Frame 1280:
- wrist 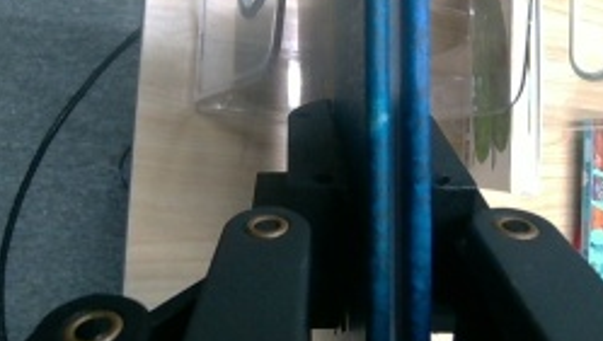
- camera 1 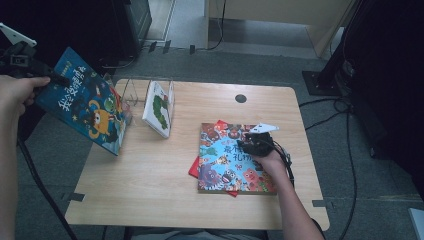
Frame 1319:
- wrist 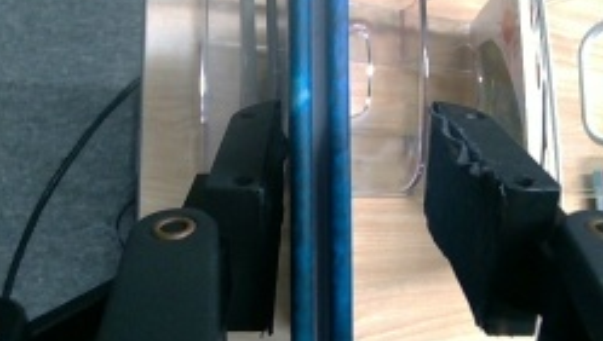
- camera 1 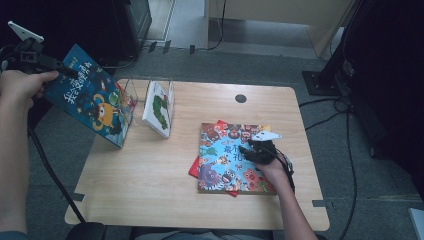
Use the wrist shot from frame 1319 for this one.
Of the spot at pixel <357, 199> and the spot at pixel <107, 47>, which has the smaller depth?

the spot at pixel <357, 199>

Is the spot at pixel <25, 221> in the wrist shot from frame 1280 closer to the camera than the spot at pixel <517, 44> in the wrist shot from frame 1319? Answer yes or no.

no

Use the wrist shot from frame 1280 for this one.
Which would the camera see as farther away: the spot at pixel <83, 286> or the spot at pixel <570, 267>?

the spot at pixel <83, 286>

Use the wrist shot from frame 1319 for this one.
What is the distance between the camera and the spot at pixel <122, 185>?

0.922 metres

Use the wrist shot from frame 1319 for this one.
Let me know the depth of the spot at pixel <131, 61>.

0.935 metres

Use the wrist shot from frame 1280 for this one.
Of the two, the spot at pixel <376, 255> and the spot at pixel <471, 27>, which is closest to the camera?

the spot at pixel <376, 255>

